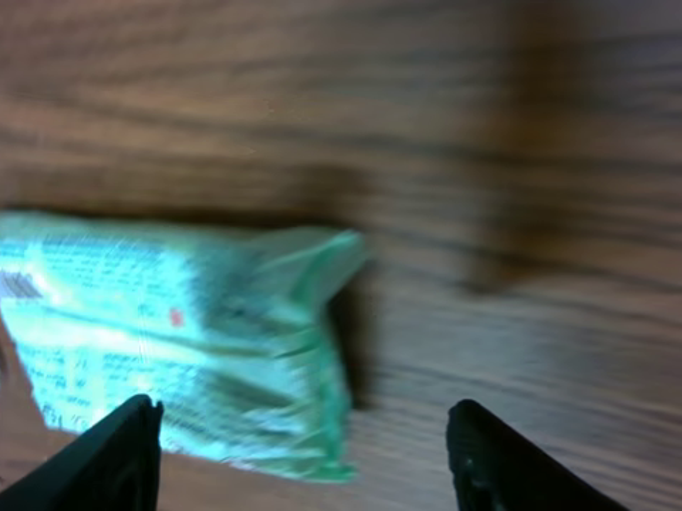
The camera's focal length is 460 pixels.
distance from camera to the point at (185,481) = 18.2 centimetres
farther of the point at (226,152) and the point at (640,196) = the point at (226,152)
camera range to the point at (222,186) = 12.0 centimetres
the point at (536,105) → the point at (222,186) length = 7.6 centimetres
